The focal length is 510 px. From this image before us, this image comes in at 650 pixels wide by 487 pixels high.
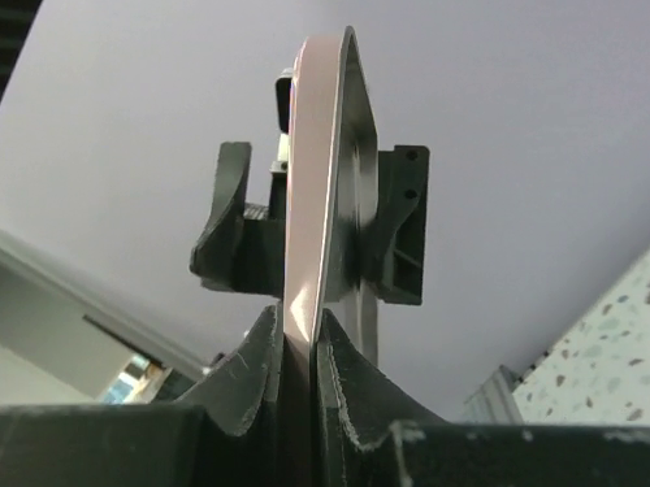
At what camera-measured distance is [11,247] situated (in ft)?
2.877

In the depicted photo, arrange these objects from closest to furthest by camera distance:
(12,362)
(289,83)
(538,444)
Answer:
(538,444)
(289,83)
(12,362)

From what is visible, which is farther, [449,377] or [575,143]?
[449,377]

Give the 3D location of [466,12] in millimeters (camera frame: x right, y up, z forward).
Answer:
(186, 306, 687)

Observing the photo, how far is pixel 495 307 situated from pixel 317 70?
2.504ft

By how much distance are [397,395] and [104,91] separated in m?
0.813

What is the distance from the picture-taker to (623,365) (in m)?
0.637

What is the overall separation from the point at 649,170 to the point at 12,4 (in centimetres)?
311.4

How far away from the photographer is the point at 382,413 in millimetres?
75

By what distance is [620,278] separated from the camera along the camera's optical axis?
774mm

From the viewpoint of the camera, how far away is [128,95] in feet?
2.521

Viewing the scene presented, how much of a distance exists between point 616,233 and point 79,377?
3.396 metres

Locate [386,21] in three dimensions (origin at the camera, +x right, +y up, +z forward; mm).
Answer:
(83, 300, 699)

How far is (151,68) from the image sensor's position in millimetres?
752

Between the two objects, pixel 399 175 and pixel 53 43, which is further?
pixel 53 43

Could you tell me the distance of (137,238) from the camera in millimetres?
848

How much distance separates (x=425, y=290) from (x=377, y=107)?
0.297 meters

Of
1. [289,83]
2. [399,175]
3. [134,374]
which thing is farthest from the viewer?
[134,374]

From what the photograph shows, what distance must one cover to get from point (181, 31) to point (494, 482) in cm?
79.8

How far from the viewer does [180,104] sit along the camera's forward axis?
76.5 cm

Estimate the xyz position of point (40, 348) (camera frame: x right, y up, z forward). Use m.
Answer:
(-1.914, -0.710, 3.337)

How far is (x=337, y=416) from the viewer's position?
0.073 m

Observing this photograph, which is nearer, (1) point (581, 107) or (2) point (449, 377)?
(1) point (581, 107)
